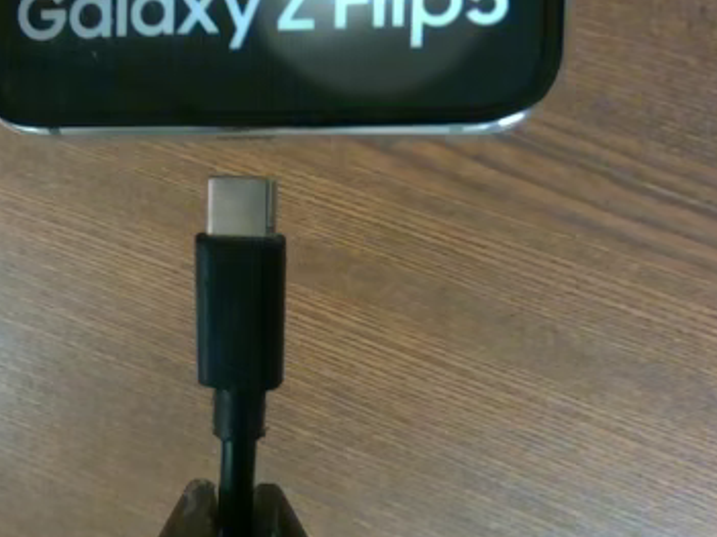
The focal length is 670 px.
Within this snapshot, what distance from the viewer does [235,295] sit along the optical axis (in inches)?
3.17

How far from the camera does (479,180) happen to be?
0.901ft

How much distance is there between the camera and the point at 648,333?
0.27 metres

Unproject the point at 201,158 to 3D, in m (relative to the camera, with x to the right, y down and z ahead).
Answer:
(-0.066, -0.047, 0.273)

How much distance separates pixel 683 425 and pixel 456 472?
3.37 inches

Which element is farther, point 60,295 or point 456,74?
point 60,295

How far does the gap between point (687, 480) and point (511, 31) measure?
0.25 meters

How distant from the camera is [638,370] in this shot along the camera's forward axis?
27.3cm

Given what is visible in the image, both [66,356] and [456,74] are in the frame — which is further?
[66,356]

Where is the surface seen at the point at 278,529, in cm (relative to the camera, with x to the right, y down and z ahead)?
(-0.9, 3.0, 7.5)

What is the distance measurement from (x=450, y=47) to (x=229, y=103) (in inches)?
0.94

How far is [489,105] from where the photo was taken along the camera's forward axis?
7.3cm

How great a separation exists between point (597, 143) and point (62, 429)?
24.8 centimetres

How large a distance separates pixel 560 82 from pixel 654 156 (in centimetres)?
4.5

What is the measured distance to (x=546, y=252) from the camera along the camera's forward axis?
10.80 inches

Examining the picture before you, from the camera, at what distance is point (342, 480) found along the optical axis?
270mm

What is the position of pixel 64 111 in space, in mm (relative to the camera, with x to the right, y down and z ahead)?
(-33, -18, 71)

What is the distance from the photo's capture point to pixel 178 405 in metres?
0.27

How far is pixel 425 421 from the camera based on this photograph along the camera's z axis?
27.1 centimetres

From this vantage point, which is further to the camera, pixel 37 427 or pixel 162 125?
pixel 37 427

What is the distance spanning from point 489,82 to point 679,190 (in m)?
0.23
